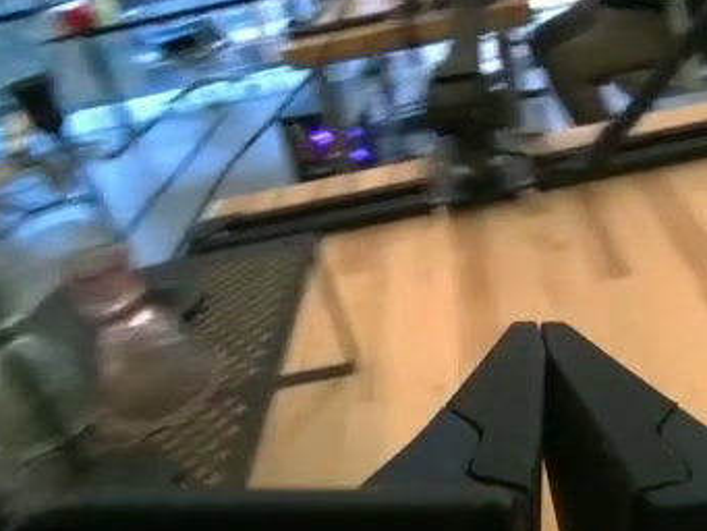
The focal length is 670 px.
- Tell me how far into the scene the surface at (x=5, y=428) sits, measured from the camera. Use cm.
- 41.6 cm.
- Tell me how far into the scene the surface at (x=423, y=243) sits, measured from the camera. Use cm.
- 79.5 cm.
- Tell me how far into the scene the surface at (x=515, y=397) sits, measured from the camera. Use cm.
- 7.6 cm.
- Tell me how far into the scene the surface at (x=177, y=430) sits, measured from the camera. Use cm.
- 39.2 cm.
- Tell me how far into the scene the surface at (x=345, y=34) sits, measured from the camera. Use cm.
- 208.4 cm.
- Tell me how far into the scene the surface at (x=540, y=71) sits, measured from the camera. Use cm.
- 238.4 cm.
